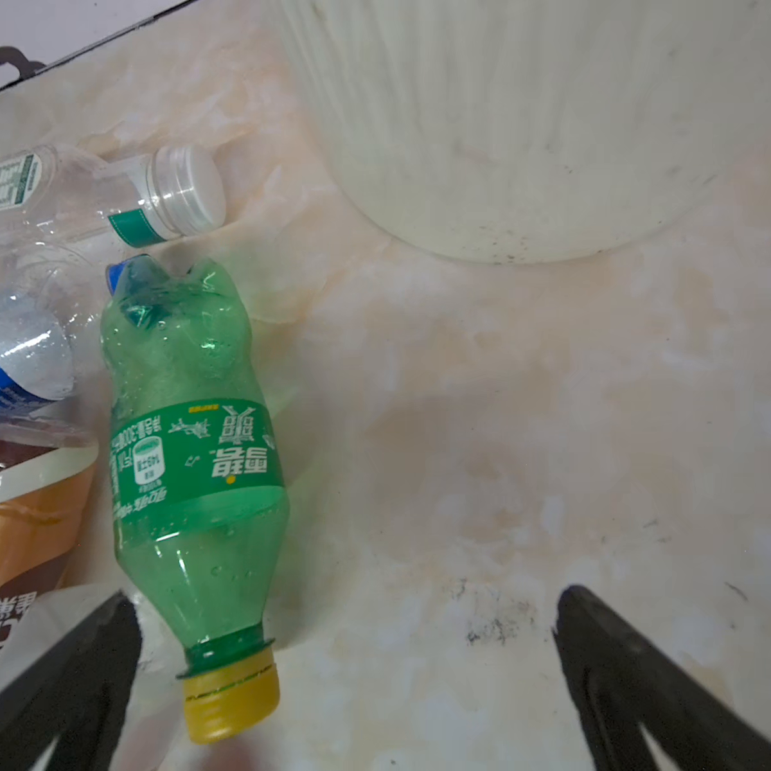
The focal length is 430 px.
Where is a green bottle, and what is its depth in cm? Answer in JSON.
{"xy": [198, 491], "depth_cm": 14.5}
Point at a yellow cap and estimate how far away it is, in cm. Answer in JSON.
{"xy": [232, 694], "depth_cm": 13.7}
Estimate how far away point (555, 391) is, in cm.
17.7
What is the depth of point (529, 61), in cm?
10.7
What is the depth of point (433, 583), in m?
0.166
